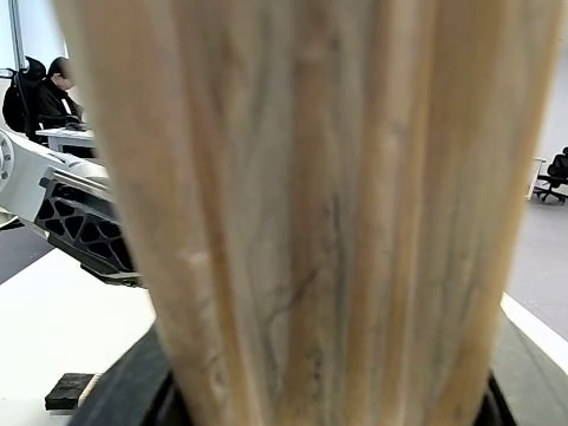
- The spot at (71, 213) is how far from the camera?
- 0.220 m.
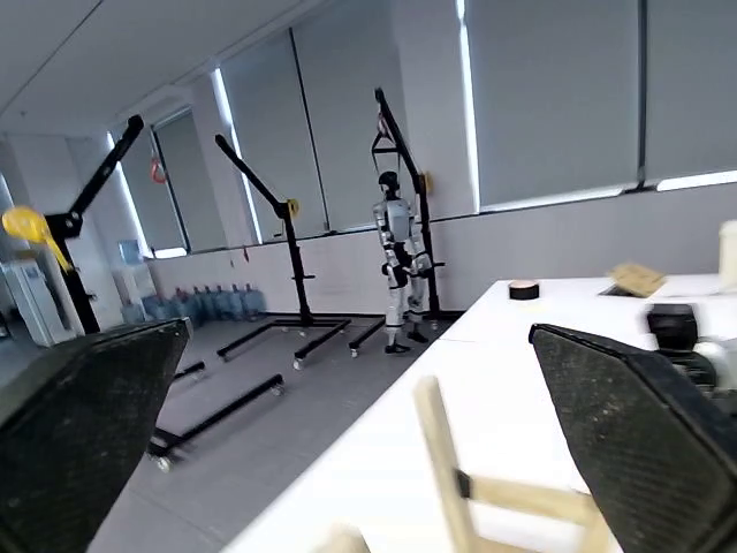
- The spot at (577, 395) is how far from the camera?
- 0.078 m.
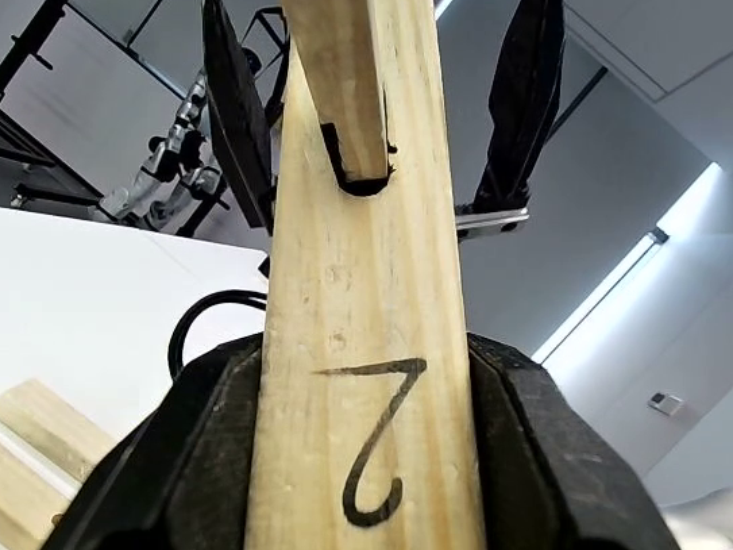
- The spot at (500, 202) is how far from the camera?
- 0.153 m.
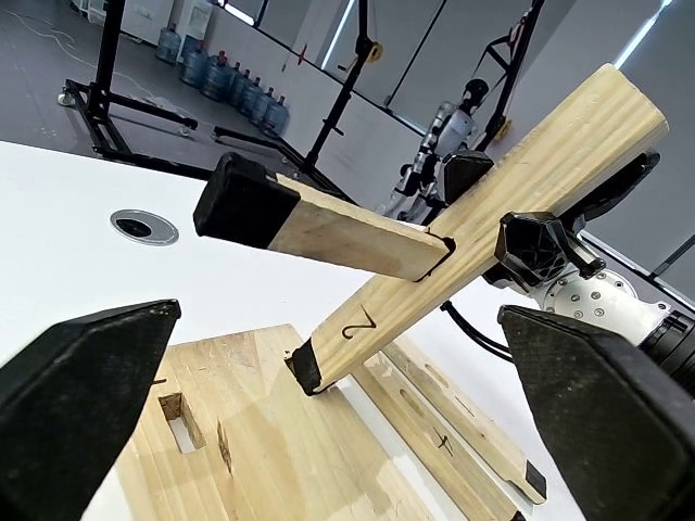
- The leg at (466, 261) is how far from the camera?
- 0.175 m.
